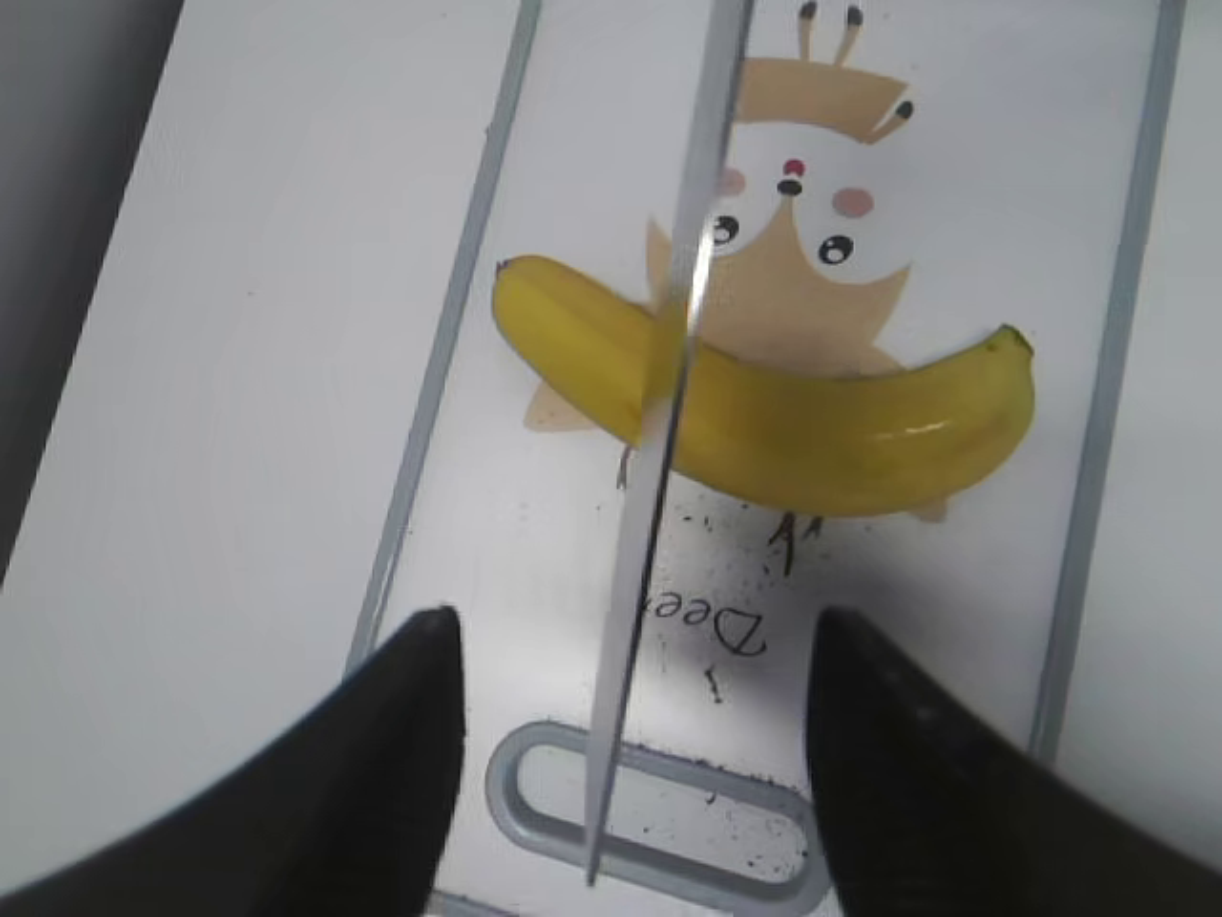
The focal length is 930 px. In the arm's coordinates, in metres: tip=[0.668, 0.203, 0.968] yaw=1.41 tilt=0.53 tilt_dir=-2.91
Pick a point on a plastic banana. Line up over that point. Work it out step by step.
Plastic banana: pixel (787, 440)
Spot straight below the gripper: (749, 606)
Gap right in the image ≈ 0.014 m
Gap up in the image ≈ 0.048 m
Image right, in the arm's axes = (cos(yaw), sin(yaw)) = (cos(1.41), sin(1.41)) = (0.160, 0.987)
Image up, in the arm's axes = (-sin(yaw), cos(yaw)) = (-0.987, 0.160)
Move = gap right × image right + gap up × image up = 0.014 × (0.160, 0.987) + 0.048 × (-0.987, 0.160) = (-0.045, 0.021) m
Goal = tip + move = (0.668, 0.203) + (-0.045, 0.021) = (0.623, 0.224) m
Length of the move = √((-0.045)² + 0.021²) = 0.050 m
Lined up before moving (within 0.02 m)? 0.050 ≥ 0.02, so no
